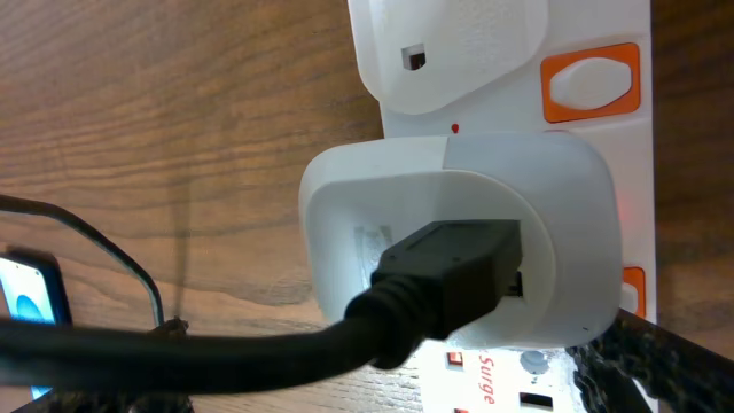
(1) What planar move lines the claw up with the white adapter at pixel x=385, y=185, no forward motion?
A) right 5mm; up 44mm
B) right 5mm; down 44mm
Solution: A
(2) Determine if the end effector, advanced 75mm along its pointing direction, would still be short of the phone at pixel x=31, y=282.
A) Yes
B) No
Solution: A
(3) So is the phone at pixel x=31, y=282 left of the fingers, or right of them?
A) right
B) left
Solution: B
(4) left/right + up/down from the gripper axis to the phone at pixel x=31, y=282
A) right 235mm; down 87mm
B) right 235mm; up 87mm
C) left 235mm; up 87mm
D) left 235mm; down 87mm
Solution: D
